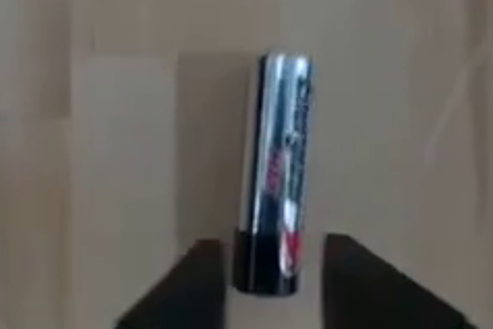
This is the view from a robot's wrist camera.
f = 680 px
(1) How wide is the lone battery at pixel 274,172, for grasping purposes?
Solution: 1.1 centimetres.
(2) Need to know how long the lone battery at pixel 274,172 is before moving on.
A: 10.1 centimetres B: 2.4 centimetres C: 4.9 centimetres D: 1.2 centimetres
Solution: C
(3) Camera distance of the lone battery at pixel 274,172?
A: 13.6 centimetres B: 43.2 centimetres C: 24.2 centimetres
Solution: A
